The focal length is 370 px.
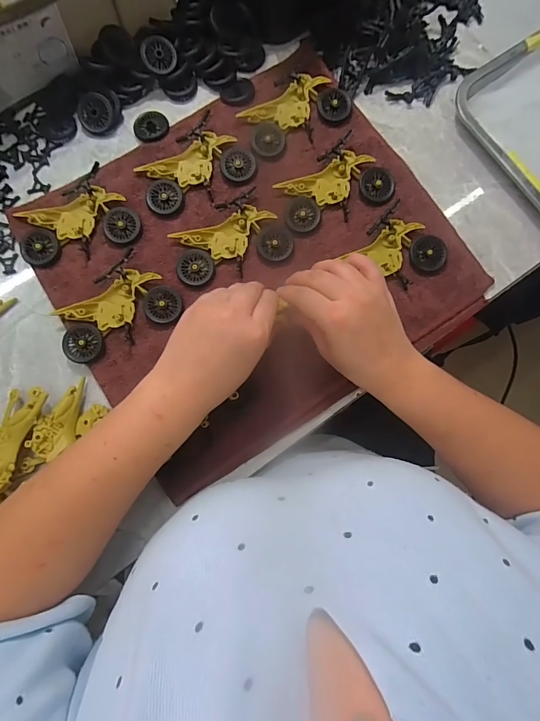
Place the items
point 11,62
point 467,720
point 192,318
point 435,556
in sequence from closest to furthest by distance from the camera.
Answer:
1. point 467,720
2. point 435,556
3. point 192,318
4. point 11,62

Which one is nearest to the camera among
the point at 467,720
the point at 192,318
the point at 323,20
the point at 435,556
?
the point at 467,720

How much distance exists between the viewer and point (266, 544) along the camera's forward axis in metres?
0.233

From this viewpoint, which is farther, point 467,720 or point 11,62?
point 11,62

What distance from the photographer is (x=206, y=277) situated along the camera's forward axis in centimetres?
38.1

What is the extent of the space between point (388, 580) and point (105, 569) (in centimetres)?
26.0

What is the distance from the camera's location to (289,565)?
0.220 meters

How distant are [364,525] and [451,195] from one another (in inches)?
13.95

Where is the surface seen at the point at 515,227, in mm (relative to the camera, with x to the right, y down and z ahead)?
(262, -142, 400)

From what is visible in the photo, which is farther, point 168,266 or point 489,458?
point 168,266

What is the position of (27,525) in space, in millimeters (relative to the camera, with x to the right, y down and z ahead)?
(-160, 109, 247)

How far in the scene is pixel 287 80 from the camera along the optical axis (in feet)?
1.337

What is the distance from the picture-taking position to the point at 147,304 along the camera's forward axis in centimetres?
36.9

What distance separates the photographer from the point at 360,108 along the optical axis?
1.383 feet

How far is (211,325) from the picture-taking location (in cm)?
28.1

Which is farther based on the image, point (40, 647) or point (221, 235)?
point (221, 235)

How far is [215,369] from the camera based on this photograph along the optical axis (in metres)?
0.279

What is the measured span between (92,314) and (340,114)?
1.111ft

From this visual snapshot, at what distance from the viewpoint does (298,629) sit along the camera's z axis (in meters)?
0.190

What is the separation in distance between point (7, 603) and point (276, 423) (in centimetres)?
23.3

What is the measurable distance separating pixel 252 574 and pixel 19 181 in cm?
45.0

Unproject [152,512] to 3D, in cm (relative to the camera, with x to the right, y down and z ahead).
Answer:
(-11.1, 14.4, 35.5)

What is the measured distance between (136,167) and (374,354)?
1.019 ft
